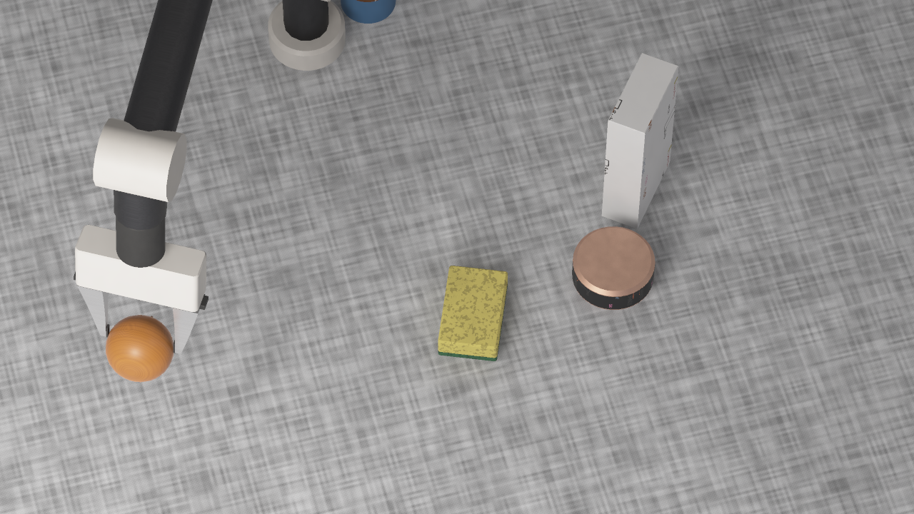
Input: Find the distance between the box at pixel <639, 140> and the camera.
Output: 3.90 m.
Input: I'd like to know the distance between the sponge at pixel <473, 313> and the spot at <618, 144>.
Output: 0.23 m.
Input: Work out how far the sponge at pixel <473, 313> is from the camera's viewpoint.
Output: 3.95 m.
Input: If I'm looking through this camera, how far away is the can at pixel <613, 268>?
Output: 3.97 m.
